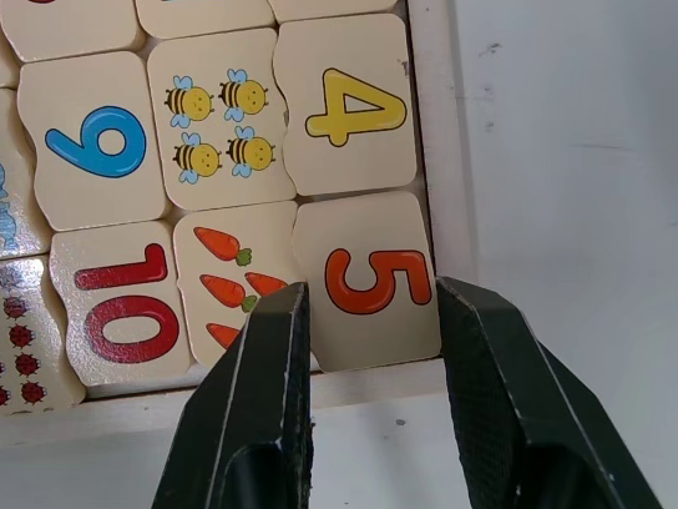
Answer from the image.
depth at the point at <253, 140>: 103 mm
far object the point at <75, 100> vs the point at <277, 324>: the point at <75, 100>
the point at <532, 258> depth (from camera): 111 mm
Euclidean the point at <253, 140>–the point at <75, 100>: 39 mm
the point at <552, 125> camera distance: 107 mm
